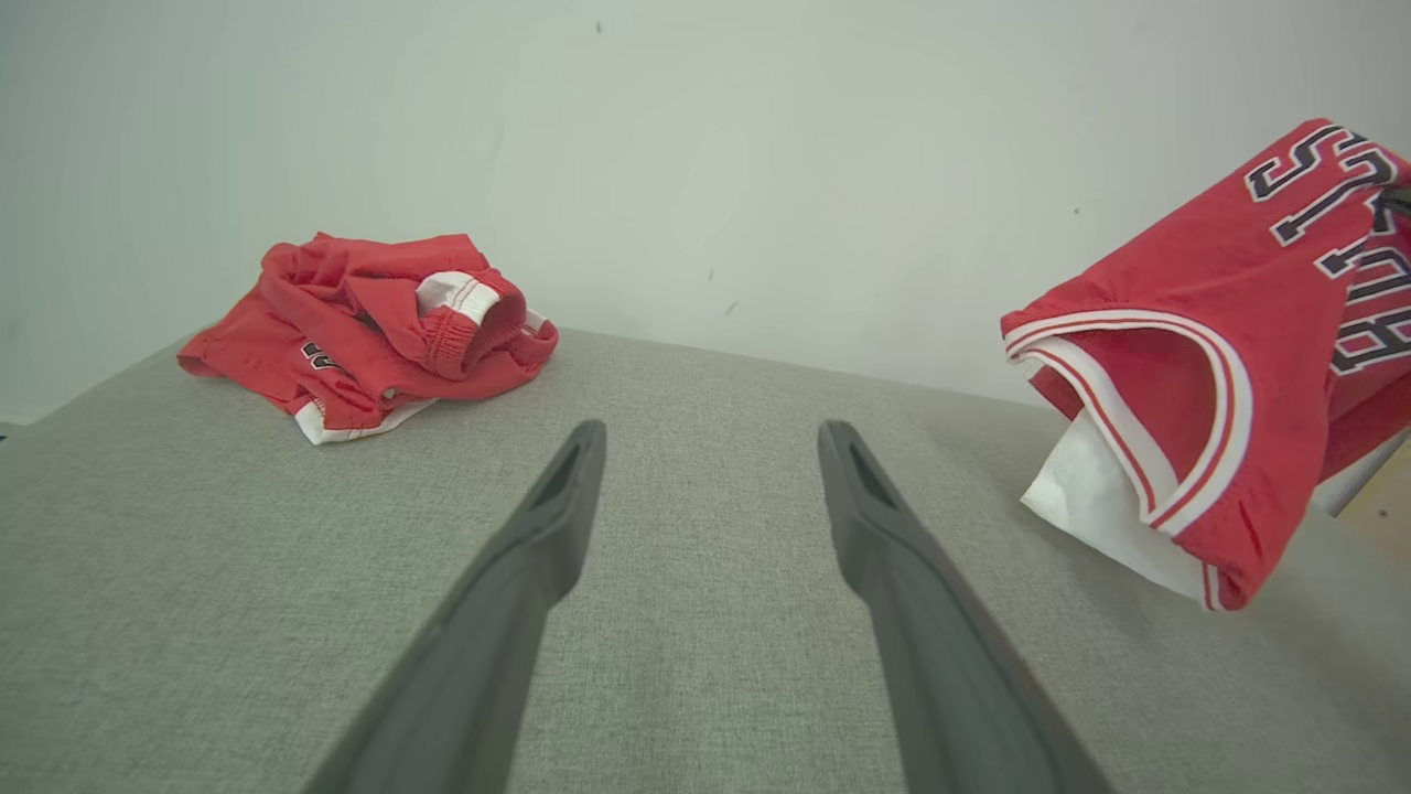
### gripper aperture needed for the crumpled red garment, in centimeters?
About 11.4 cm

### The red jersey — depth, in centimeters?
About 28.7 cm

### Please report the distance between the lens and the crumpled red garment. Answer in centimeters.
About 28.0 cm

